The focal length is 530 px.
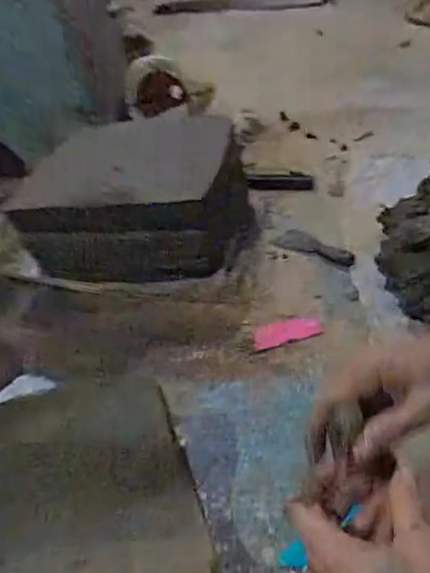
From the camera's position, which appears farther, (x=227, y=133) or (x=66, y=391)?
(x=227, y=133)

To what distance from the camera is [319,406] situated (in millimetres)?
710

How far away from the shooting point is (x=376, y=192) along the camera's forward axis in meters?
1.27

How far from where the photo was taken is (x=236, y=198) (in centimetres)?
112.0

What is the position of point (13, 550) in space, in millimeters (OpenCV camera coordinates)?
(-213, 283, 570)

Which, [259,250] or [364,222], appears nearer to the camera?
[259,250]

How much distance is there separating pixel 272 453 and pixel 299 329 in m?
0.24

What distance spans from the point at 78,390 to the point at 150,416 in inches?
3.70

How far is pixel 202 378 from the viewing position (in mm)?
809

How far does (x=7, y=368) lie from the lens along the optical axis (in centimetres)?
92.9

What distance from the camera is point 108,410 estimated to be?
658 mm

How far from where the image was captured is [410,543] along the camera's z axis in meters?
0.27

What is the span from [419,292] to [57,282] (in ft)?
2.25

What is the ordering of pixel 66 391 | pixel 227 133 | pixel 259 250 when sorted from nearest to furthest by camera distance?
pixel 66 391 → pixel 259 250 → pixel 227 133

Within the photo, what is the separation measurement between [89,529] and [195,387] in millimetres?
241

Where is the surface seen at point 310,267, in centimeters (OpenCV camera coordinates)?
(17.4, -3.3, 94.4)

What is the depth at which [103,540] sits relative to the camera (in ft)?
1.96

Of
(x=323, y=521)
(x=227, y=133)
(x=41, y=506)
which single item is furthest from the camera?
(x=227, y=133)

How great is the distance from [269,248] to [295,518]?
0.74 m

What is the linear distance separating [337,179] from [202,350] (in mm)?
689

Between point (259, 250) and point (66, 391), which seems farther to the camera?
point (259, 250)

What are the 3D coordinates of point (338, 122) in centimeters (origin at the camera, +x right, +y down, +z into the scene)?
(38.5, -50.4, 163.9)

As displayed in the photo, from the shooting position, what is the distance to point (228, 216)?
114.7 cm
